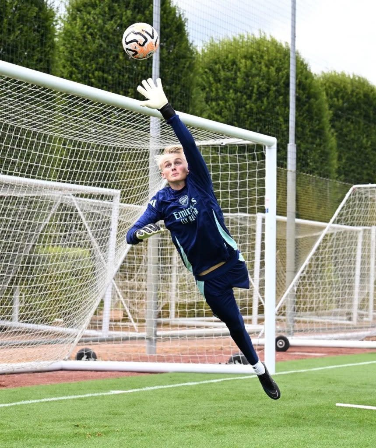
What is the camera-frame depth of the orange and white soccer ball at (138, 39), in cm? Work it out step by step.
Edge pixels: (140, 22), (140, 60)
Real size across the line of sight ~ 29.9 cm
Size in pixels = 60 - 22 = 38 px
Focal length ~ 680 px
Distance from the camera = focal length * real size / size in pixels = 680 * 29.9 / 38 = 535.1 cm
